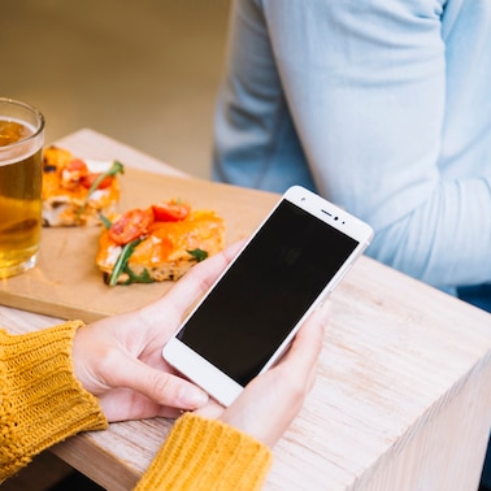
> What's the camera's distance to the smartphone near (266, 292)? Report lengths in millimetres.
around 838 millimetres
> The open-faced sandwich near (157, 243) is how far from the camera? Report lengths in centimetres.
around 92.1 centimetres
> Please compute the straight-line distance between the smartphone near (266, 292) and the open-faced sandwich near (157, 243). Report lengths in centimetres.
around 11.5 centimetres
